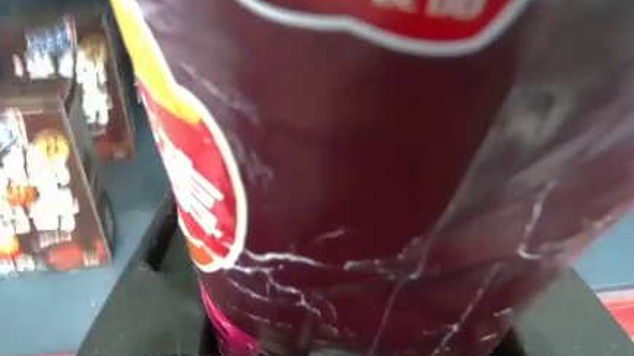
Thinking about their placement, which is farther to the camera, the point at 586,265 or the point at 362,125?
the point at 586,265

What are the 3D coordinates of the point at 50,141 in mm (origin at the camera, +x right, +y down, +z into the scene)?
(-159, -22, 278)

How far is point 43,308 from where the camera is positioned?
0.33m

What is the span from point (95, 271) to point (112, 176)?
109 millimetres

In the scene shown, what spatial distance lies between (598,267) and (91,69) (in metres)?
0.45

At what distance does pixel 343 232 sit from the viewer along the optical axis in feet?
0.17

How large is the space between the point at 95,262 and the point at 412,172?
367 mm

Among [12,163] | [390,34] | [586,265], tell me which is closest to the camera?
[390,34]

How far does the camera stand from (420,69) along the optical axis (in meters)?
0.04

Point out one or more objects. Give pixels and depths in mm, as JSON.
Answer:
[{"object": "can", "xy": [379, 104], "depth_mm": 39}]

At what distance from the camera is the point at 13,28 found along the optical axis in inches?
13.74

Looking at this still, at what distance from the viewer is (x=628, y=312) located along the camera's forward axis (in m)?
0.38

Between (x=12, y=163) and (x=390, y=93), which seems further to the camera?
(x=12, y=163)

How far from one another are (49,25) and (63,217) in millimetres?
152

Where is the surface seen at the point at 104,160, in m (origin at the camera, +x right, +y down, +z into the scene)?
(-0.204, -0.017, 0.451)

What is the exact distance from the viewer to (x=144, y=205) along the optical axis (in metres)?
0.41

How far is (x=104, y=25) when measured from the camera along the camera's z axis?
14.49 inches

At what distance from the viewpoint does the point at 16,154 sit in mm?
278
